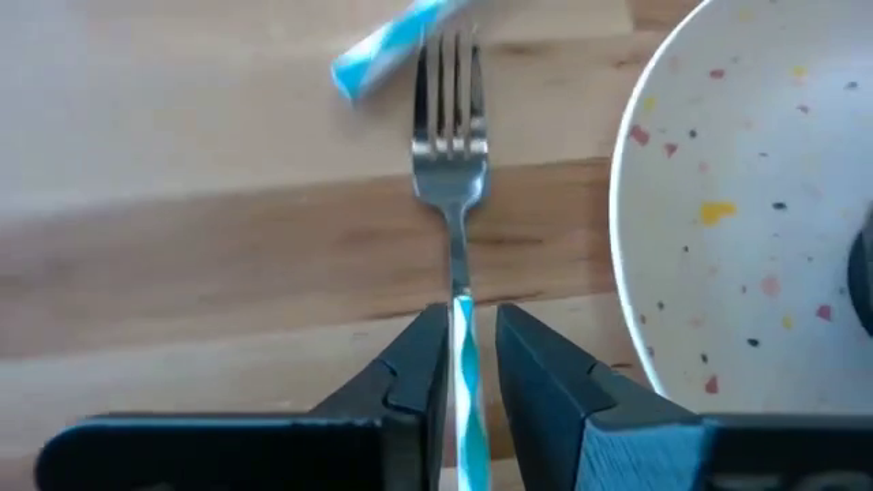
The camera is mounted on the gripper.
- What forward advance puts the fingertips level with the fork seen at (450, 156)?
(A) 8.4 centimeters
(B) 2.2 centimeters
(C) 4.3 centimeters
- C
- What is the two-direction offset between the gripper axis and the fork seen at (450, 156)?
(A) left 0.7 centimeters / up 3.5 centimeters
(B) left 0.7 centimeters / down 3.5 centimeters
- A
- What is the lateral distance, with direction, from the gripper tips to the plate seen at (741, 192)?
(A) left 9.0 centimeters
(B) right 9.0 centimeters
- B
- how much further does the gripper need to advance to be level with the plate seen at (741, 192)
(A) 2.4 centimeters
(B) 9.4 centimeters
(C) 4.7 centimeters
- C
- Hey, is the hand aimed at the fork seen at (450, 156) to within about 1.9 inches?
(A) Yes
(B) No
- A
